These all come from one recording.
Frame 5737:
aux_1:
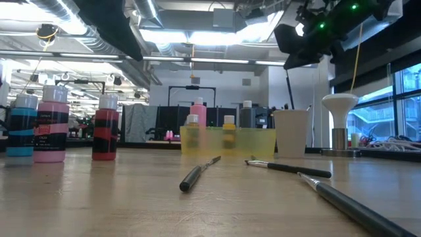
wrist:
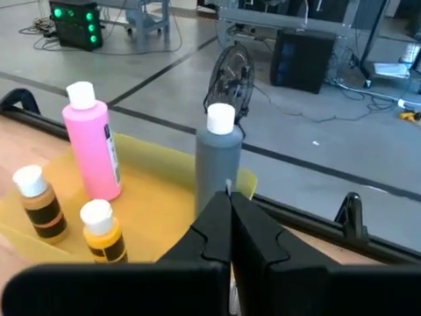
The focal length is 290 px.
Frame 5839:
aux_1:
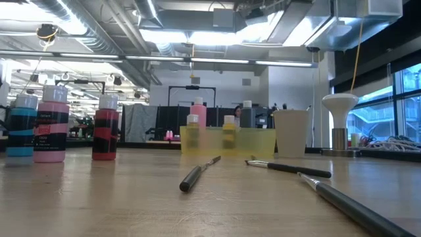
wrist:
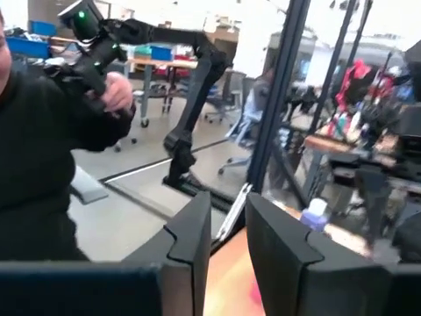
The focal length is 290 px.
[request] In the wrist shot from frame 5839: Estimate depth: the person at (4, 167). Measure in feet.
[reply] 1.5 feet
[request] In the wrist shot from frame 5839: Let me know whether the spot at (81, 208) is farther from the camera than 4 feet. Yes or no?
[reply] yes
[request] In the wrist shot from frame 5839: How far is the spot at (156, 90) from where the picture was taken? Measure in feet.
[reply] 14.0 feet
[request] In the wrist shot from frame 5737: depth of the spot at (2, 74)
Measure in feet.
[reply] 8.7 feet
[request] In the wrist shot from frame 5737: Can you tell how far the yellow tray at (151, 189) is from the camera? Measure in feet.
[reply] 1.4 feet
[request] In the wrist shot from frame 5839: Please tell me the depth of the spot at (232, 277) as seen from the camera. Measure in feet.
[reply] 1.8 feet
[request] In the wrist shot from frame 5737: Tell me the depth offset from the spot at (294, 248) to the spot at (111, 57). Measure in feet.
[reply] 10.0 feet
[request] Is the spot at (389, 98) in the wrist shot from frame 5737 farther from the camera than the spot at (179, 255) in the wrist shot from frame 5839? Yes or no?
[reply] yes
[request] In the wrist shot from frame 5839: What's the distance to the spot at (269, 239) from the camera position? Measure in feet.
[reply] 0.3 feet
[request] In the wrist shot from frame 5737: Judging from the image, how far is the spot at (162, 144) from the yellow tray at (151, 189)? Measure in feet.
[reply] 5.0 feet
